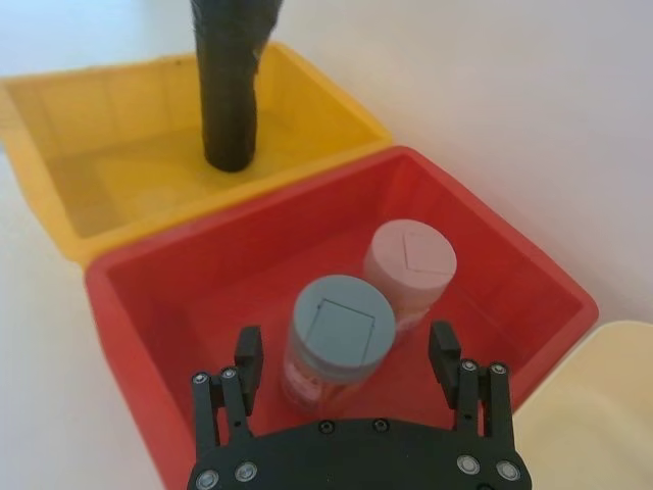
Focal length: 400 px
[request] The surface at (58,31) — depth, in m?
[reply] 0.448 m.
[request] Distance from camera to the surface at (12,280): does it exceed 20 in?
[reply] No.
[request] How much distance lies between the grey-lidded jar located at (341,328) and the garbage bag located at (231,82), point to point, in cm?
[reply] 20.3 cm.
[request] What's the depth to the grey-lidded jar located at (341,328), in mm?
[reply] 186 mm.
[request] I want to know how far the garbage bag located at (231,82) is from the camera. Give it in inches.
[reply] 11.5 in.
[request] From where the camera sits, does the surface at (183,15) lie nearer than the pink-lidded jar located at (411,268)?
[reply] No.
